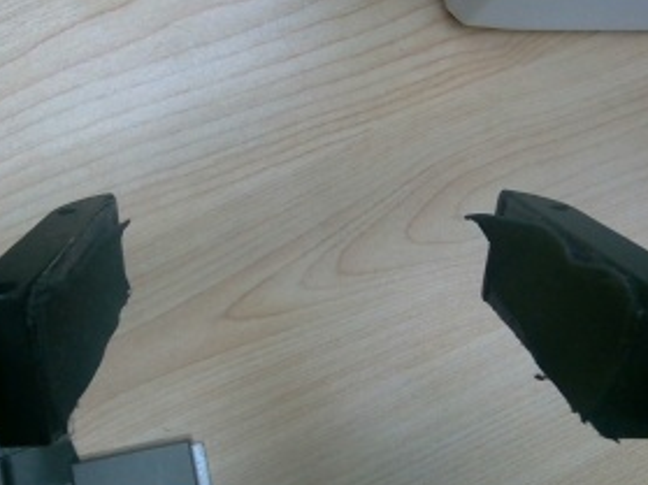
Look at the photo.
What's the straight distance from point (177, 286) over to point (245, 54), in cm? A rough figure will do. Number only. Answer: 9
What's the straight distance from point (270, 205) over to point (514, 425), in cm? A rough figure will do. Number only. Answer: 13
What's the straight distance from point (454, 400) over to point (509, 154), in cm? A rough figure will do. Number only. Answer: 10
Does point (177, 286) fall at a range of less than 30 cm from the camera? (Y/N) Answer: Y
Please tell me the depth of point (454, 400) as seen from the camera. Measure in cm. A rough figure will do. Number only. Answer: 20
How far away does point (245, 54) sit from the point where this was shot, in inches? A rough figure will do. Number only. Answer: 8
